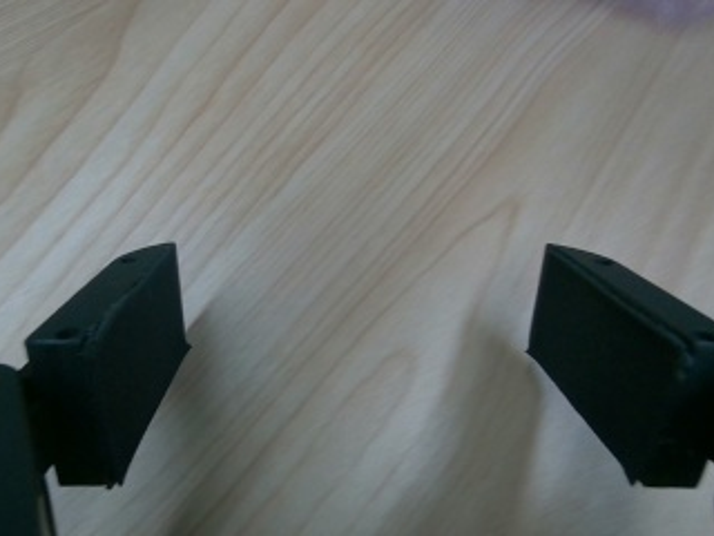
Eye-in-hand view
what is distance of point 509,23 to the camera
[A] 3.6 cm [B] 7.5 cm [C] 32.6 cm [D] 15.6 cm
D
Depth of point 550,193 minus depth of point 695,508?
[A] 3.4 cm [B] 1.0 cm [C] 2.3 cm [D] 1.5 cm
A
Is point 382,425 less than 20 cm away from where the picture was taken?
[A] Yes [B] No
A
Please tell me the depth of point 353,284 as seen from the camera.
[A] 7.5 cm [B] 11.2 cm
B
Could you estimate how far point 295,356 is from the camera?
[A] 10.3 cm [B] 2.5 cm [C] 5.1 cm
A
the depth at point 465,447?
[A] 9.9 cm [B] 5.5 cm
A
